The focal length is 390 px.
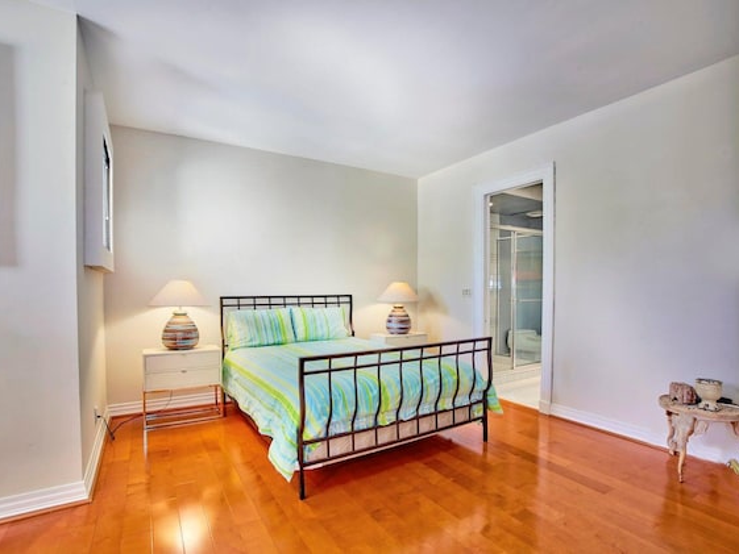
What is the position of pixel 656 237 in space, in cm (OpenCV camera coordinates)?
(217, -30, 299)

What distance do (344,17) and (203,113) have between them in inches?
69.3

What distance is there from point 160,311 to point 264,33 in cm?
265

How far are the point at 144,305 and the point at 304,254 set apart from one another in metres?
1.70

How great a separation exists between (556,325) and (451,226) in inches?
70.2

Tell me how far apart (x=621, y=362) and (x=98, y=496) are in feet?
12.3

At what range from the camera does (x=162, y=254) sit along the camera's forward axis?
3.76 metres

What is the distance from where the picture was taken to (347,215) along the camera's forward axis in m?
4.86

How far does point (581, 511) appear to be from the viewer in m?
2.11

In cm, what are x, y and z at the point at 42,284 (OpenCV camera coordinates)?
(-172, 4, 206)

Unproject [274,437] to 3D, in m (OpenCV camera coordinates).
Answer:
(-0.57, 0.96, 2.35)

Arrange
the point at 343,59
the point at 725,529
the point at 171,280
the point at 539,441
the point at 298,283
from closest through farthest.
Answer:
1. the point at 725,529
2. the point at 343,59
3. the point at 539,441
4. the point at 171,280
5. the point at 298,283

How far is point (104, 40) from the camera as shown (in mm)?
2381

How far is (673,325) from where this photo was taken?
289cm

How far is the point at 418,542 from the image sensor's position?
1.85m

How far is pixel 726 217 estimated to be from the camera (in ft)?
8.68

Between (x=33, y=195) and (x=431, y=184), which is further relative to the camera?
(x=431, y=184)

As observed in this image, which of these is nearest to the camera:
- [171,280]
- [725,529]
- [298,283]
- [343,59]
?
[725,529]

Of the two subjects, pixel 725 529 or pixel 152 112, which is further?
pixel 152 112

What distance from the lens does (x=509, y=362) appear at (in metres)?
5.28

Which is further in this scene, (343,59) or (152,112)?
(152,112)

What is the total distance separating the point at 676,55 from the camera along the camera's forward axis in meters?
2.55

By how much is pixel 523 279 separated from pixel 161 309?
4.41 metres
